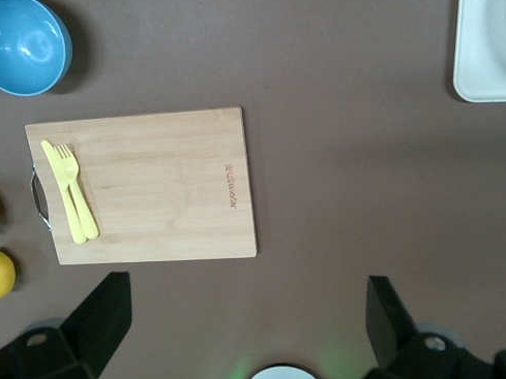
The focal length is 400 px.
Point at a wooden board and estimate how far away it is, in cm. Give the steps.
Location: (164, 176)
Endpoints: (46, 198), (248, 181)
Size in the image = sqrt((248 - 46)^2 + (198 - 181)^2) = 203 px
Real size ≈ 32.3 cm
Distance from the camera = focal length * real size / size in the image = 400 * 32.3 / 203 = 63.6 cm
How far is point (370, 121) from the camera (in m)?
0.582
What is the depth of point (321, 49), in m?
0.561
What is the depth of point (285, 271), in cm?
65.2
